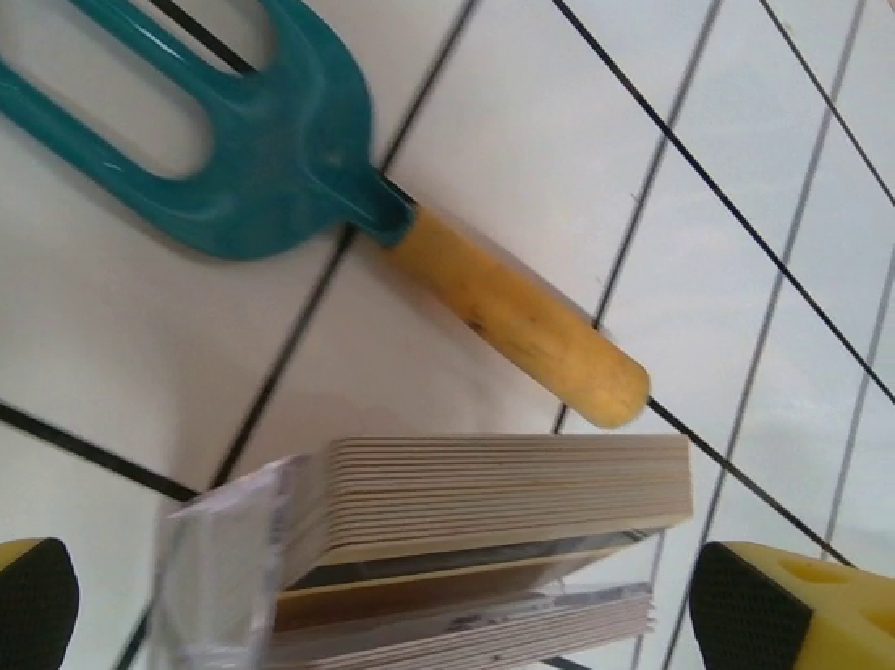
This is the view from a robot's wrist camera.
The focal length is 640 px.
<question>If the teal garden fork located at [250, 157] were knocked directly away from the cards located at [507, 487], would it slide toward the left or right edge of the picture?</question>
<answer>left</answer>
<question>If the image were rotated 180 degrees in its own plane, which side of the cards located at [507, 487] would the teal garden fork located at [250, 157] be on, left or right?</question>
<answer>right</answer>
